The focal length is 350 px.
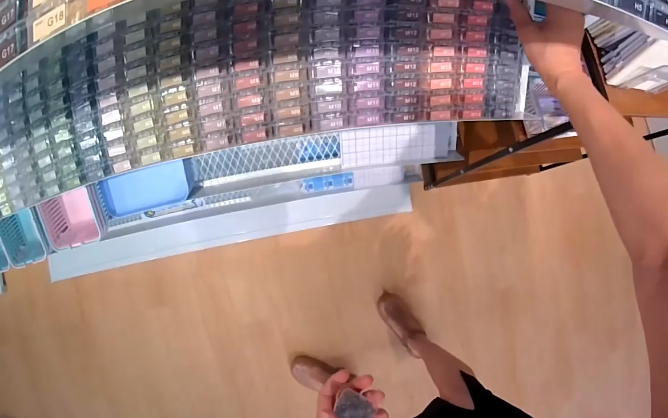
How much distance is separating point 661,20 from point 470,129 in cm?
73.7

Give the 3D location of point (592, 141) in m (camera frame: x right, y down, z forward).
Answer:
(0.241, -0.071, 0.266)

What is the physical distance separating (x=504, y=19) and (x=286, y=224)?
0.888m

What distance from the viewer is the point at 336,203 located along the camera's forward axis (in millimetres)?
1110

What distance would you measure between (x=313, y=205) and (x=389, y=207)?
0.824ft

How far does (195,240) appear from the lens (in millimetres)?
1110

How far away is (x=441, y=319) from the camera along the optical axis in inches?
45.09

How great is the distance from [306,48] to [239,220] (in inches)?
33.15

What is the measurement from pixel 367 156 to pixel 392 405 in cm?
82.5

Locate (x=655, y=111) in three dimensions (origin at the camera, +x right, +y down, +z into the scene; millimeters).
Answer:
(512, -180, 382)

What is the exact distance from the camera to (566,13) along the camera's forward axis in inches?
10.30

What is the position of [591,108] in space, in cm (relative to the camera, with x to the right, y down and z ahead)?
(24.2, -10.5, 26.4)

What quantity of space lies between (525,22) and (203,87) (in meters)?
0.357

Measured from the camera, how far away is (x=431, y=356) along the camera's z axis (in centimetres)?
88.5

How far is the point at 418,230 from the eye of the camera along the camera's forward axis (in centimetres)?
117.0

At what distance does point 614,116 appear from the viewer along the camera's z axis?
244 millimetres

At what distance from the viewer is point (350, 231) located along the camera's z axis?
1.149 metres

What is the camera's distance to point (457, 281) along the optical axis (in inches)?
46.06
